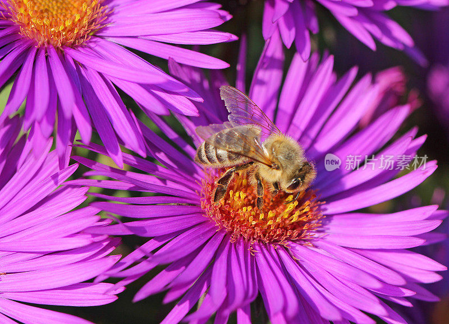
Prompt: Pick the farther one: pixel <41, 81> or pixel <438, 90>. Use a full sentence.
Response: Between pixel <41, 81> and pixel <438, 90>, the one lying at greater depth is pixel <438, 90>.

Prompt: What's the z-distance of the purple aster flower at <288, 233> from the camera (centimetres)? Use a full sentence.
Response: The depth of the purple aster flower at <288, 233> is 8.8 cm.

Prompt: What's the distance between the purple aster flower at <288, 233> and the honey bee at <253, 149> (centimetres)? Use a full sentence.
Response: The direct distance between the purple aster flower at <288, 233> and the honey bee at <253, 149> works out to 1.3 cm.

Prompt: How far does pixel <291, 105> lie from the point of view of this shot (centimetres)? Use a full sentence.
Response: Seen from the camera, pixel <291, 105> lies at a depth of 9.2 cm.

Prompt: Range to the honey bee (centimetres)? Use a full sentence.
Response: Relative to the camera, the honey bee sits at a depth of 8.0 cm.

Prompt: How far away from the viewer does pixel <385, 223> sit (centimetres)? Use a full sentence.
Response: From the viewpoint of this photo, pixel <385, 223> is 8.6 cm away.

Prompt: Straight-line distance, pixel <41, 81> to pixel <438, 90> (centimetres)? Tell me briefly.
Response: Straight-line distance, pixel <41, 81> to pixel <438, 90>: 6.5 cm.

